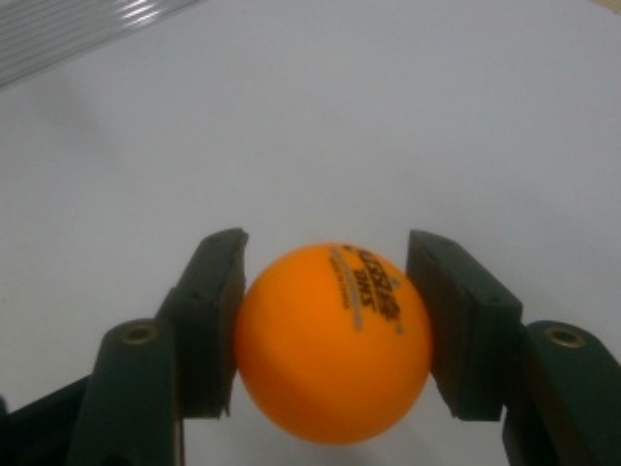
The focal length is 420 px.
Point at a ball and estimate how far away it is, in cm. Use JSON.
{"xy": [332, 342], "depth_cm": 6.2}
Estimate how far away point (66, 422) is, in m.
0.063
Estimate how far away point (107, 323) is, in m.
0.165
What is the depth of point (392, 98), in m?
0.224
